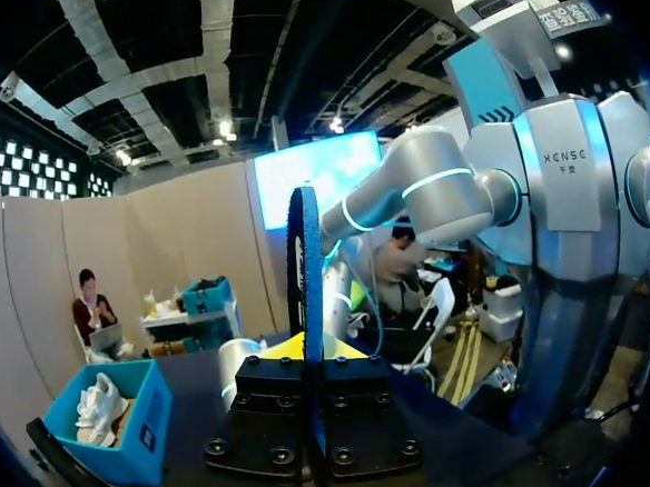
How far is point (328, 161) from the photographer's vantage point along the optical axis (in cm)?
173.0

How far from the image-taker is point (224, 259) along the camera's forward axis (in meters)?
2.117

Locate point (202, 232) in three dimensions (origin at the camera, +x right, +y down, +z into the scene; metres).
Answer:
(-1.183, -0.102, 2.054)

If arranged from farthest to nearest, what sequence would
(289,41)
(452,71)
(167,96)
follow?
(167,96) → (289,41) → (452,71)

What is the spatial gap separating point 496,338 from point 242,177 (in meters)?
2.729

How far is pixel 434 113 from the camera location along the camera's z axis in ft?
20.987

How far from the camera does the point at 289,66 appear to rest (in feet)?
13.923

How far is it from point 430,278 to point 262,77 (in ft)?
17.891

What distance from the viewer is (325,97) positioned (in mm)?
5686

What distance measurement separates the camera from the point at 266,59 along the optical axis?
3.857m

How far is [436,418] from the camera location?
0.354 metres

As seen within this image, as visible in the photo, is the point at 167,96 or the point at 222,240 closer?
the point at 222,240

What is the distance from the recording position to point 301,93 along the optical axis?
17.615 feet

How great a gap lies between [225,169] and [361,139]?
4.260 feet

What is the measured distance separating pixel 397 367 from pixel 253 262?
1614mm

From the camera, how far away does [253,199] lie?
7.014 ft

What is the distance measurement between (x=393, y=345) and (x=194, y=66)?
17.716 ft

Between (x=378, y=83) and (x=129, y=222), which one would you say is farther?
(x=378, y=83)

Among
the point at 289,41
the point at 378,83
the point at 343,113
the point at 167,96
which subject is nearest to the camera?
the point at 289,41

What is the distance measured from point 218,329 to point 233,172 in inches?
56.26

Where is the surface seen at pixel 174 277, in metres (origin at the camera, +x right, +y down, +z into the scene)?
(-1.513, 0.344, 2.007)

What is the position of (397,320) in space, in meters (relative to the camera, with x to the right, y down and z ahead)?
(0.630, 0.662, 1.884)

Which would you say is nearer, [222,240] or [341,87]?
[222,240]
